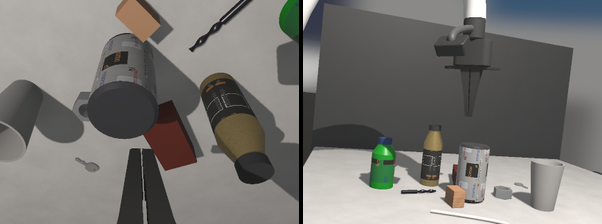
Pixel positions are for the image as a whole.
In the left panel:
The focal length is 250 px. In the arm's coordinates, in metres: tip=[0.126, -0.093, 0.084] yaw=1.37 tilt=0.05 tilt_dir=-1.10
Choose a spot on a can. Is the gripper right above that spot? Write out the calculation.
Can: pixel (124, 89)
Spot straight below the gripper: (140, 99)
Error right in the image ≈ -0.014 m
Error up in the image ≈ 0.010 m
Image right, in the arm's axes = (cos(yaw), sin(yaw)) = (cos(1.37), sin(1.37)) = (0.199, 0.980)
Image up, in the arm's axes = (-sin(yaw), cos(yaw)) = (-0.980, 0.199)
Move = error right * image right + error up * image up = -0.014 * (0.199, 0.980) + 0.010 * (-0.980, 0.199) = (-0.013, -0.012) m
Goal = tip + move = (0.126, -0.093) + (-0.013, -0.012) = (0.113, -0.105) m
Distance to move = sqrt((-0.013)^2 + (-0.012)^2) = 0.018 m
Lined up (within 0.02 m)? 0.018 < 0.02, so yes
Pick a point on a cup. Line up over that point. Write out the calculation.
Cup: pixel (10, 113)
Spot straight below the gripper: (140, 99)
Error right in the image ≈ -0.147 m
Error up in the image ≈ -0.050 m
Image right, in the arm's axes = (cos(yaw), sin(yaw)) = (cos(1.37), sin(1.37)) = (0.199, 0.980)
Image up, in the arm's axes = (-sin(yaw), cos(yaw)) = (-0.980, 0.199)
Move = error right * image right + error up * image up = -0.147 * (0.199, 0.980) + (-0.050) * (-0.980, 0.199) = (0.020, -0.154) m
Goal = tip + move = (0.126, -0.093) + (0.020, -0.154) = (0.146, -0.247) m
Distance to move = sqrt(0.020^2 + (-0.154)^2) = 0.155 m
Already lined up (within 0.02 m)? 0.155 >= 0.02, so no
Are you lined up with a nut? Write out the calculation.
Nut: pixel (82, 109)
Spot straight below the gripper: (140, 99)
Error right in the image ≈ -0.082 m
Error up in the image ≈ -0.097 m
Image right, in the arm's axes = (cos(yaw), sin(yaw)) = (cos(1.37), sin(1.37)) = (0.199, 0.980)
Image up, in the arm's axes = (-sin(yaw), cos(yaw)) = (-0.980, 0.199)
Move = error right * image right + error up * image up = -0.082 * (0.199, 0.980) + (-0.097) * (-0.980, 0.199) = (0.079, -0.100) m
Goal = tip + move = (0.126, -0.093) + (0.079, -0.100) = (0.205, -0.193) m
Distance to move = sqrt(0.079^2 + (-0.100)^2) = 0.127 m
Lined up (within 0.02 m)? 0.127 >= 0.02, so no
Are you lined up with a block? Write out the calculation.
Block: pixel (137, 16)
Spot straight below the gripper: (140, 99)
Error right in the image ≈ -0.005 m
Error up in the image ≈ 0.043 m
Image right, in the arm's axes = (cos(yaw), sin(yaw)) = (cos(1.37), sin(1.37)) = (0.199, 0.980)
Image up, in the arm's axes = (-sin(yaw), cos(yaw)) = (-0.980, 0.199)
Move = error right * image right + error up * image up = -0.005 * (0.199, 0.980) + 0.043 * (-0.980, 0.199) = (-0.043, 0.004) m
Goal = tip + move = (0.126, -0.093) + (-0.043, 0.004) = (0.083, -0.089) m
Distance to move = sqrt((-0.043)^2 + 0.004^2) = 0.043 m
Lined up (within 0.02 m)? 0.043 >= 0.02, so no
